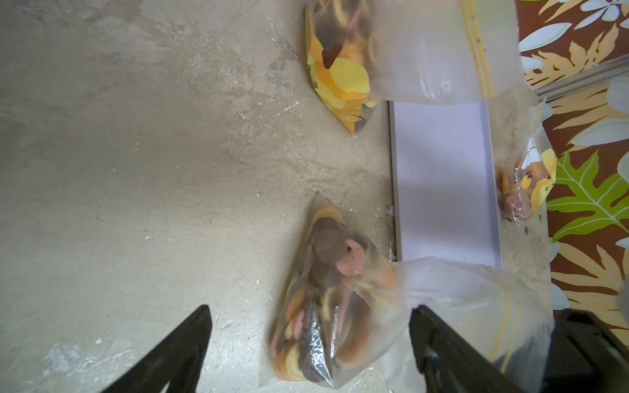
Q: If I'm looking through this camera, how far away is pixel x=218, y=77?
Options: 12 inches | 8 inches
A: 8 inches
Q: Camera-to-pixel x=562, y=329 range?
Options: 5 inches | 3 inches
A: 5 inches
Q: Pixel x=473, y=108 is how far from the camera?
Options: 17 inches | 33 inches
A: 17 inches
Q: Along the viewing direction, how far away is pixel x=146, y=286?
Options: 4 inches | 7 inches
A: 7 inches
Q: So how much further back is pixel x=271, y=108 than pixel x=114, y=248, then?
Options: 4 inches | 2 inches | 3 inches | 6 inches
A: 3 inches
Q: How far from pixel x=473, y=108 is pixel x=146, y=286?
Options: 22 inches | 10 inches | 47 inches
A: 22 inches
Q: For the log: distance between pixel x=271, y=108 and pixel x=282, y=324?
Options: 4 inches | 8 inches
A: 8 inches
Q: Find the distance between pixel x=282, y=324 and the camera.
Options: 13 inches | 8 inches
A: 8 inches
